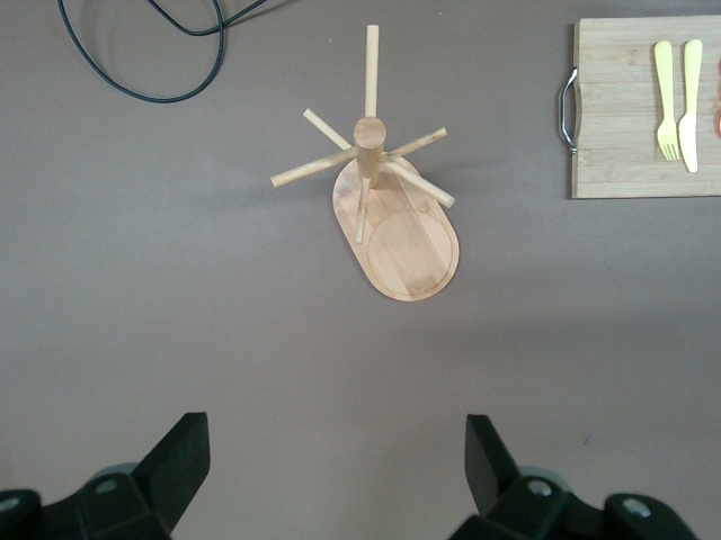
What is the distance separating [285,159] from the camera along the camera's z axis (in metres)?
0.61

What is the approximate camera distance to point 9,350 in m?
0.63

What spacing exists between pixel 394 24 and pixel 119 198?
1.497ft

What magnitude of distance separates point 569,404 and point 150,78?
30.04 inches

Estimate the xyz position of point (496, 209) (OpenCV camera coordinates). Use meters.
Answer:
(0.188, -0.093, 0.620)

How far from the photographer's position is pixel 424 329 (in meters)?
0.63

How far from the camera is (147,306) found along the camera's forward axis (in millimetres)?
629

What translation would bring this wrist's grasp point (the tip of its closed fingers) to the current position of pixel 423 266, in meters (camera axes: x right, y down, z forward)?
(0.093, -0.075, 0.452)

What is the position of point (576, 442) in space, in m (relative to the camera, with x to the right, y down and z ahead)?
(0.318, 0.252, 0.649)

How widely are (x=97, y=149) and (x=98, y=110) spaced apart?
53mm

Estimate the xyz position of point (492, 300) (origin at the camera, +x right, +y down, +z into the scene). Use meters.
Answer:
(0.186, 0.038, 0.630)

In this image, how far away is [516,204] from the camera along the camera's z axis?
0.62 m

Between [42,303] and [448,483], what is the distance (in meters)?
0.65

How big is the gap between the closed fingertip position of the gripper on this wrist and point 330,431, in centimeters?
51.3

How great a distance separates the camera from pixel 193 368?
63.7cm

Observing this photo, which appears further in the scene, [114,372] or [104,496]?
[114,372]

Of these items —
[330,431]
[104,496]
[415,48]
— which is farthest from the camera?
[330,431]

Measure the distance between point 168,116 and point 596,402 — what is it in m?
0.74

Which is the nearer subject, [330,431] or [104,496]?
[104,496]

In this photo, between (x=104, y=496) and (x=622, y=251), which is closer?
(x=104, y=496)

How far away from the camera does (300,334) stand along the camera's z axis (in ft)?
2.08

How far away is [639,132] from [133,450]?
0.86 meters

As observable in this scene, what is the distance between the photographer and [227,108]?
60.7 centimetres

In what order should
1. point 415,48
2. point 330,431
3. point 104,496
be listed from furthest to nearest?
point 330,431, point 415,48, point 104,496

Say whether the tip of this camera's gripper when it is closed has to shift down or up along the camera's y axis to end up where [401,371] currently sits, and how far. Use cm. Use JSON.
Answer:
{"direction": "down", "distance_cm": 8.0}

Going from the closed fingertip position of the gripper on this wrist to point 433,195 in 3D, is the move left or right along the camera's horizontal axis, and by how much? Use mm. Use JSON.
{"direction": "right", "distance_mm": 68}

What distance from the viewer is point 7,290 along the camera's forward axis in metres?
0.62
